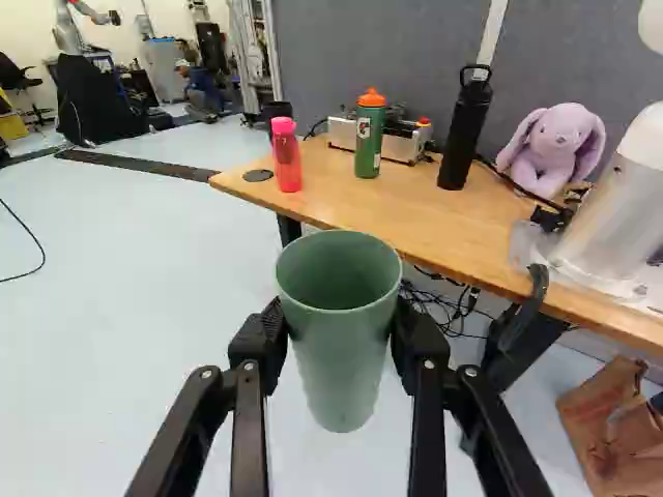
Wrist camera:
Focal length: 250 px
What's the grasp width for the pink bottle located at (288, 154)? Report lengths in metres. Leave out the unit.
0.059
How far off is the black bottle located at (466, 128) from whoever took this picture? Report lengths in metres. Leave out the unit.
0.559
Estimate how far from the lens the plush rabbit located at (555, 150) is. Report lengths in metres. Leave out the unit.
0.546
